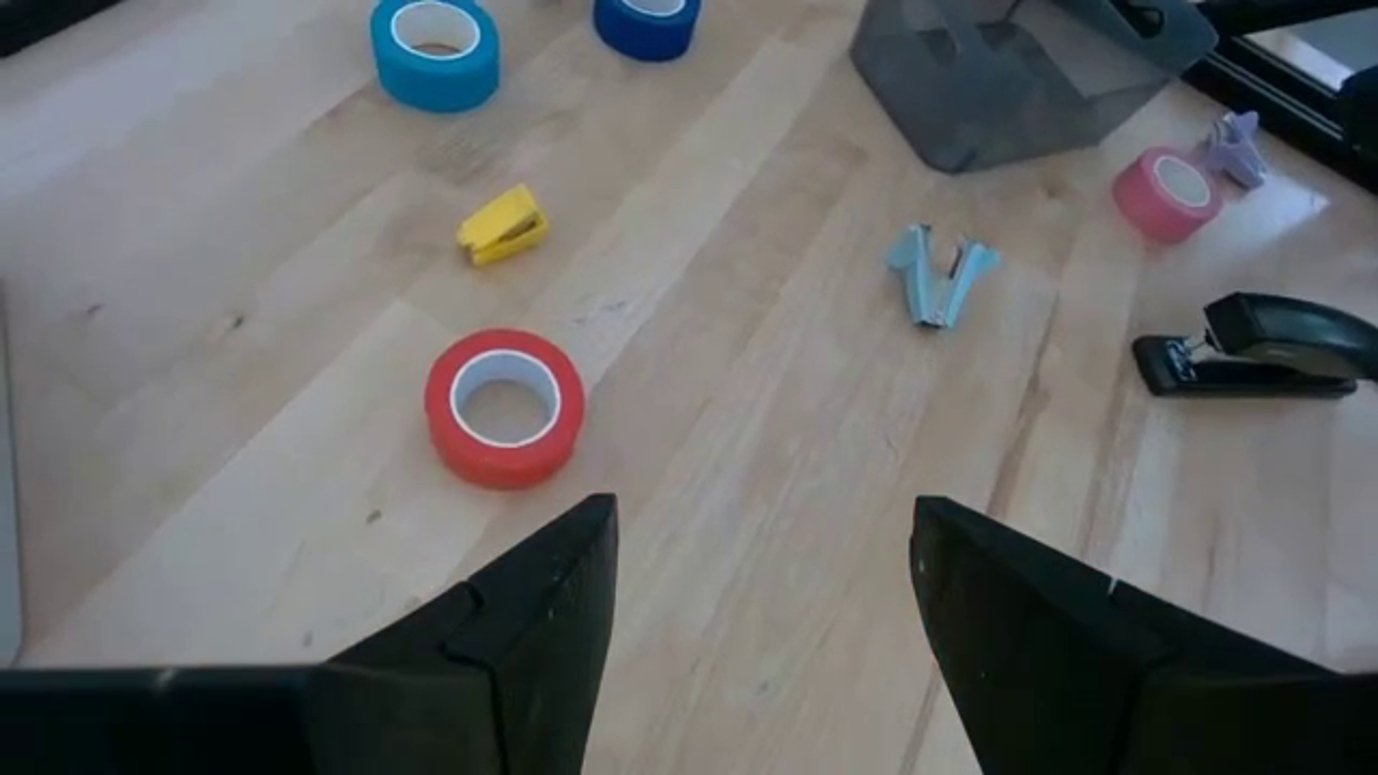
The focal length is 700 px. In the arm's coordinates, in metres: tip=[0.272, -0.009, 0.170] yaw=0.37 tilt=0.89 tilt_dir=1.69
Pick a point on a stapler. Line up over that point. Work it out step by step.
Stapler: pixel (1284, 347)
Going straight down, the gripper lands at: (584, 664)
Offset right in the picture ≈ 0.347 m
Offset up in the picture ≈ 0.161 m
Picture right, in the arm's axes = (cos(yaw), sin(yaw)) = (cos(0.37), sin(0.37)) = (0.932, 0.362)
Picture up, in the arm's axes = (-sin(yaw), cos(yaw)) = (-0.362, 0.932)
Move = offset right · picture right + offset up · picture up = 0.347 · (0.932, 0.362) + 0.161 · (-0.362, 0.932) = (0.265, 0.276) m
New position = tip + move = (0.272, -0.009) + (0.265, 0.276) = (0.537, 0.267) m
Length of the move = √(0.265² + 0.276²) = 0.383 m
Already lined up (within 0.02 m)? 0.383 ≥ 0.02, so no
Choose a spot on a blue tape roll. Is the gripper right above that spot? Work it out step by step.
Blue tape roll: pixel (433, 82)
Going straight down, the gripper lands at: (584, 664)
Offset right in the picture ≈ -0.098 m
Offset up in the picture ≈ 0.264 m
Picture right, in the arm's axes = (cos(yaw), sin(yaw)) = (cos(0.37), sin(0.37)) = (0.932, 0.362)
Picture up, in the arm's axes = (-sin(yaw), cos(yaw)) = (-0.362, 0.932)
Move = offset right · picture right + offset up · picture up = -0.098 · (0.932, 0.362) + 0.264 · (-0.362, 0.932) = (-0.187, 0.211) m
New position = tip + move = (0.272, -0.009) + (-0.187, 0.211) = (0.085, 0.202) m
Length of the move = √((-0.187)² + 0.211²) = 0.282 m
Lined up (within 0.02 m)? 0.282 ≥ 0.02, so no
